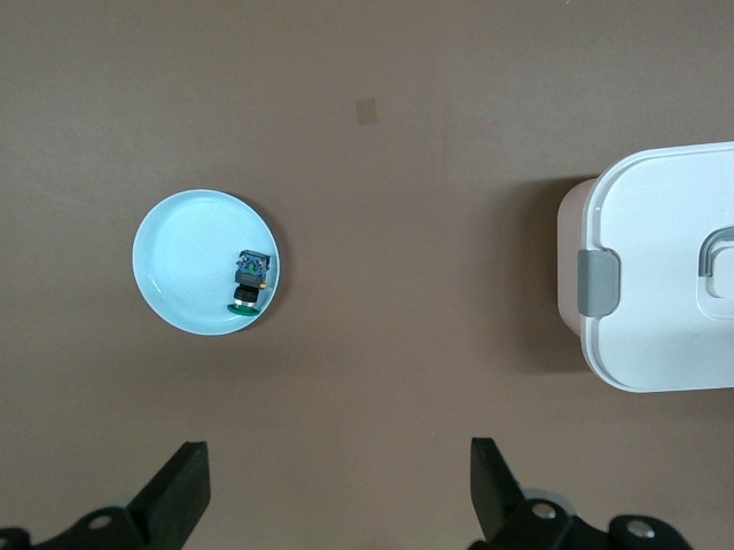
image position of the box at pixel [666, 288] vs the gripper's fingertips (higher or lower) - higher
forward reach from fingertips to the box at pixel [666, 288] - 259 millimeters
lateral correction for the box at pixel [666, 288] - right: 291 millimeters
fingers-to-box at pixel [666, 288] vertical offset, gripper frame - up: 32 millimeters
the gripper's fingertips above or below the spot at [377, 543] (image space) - above
